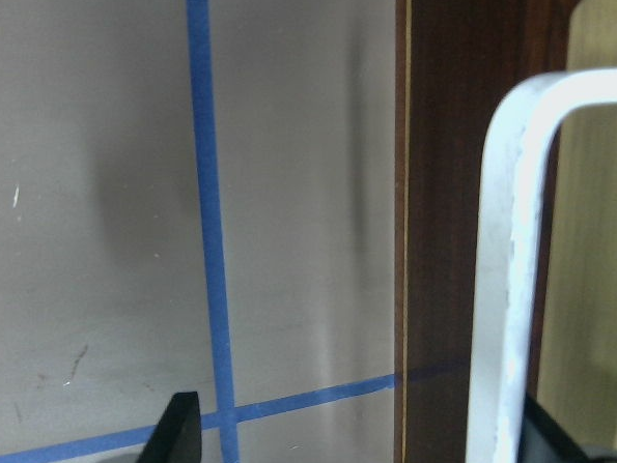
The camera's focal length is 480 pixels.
For this image, is the camera closer to the surface at (287, 108) or not, when compared with the white bent-bar handle at pixel (504, 287)? Return a boolean.
Answer:
False
For this image, is the camera closer to the surface at (488, 261) or not, when compared with the surface at (108, 271)? Return a boolean.
Answer:
True
For this image, is the camera closer to the surface at (97, 360) or not, when compared with the surface at (491, 275)? Return a boolean.
Answer:
False
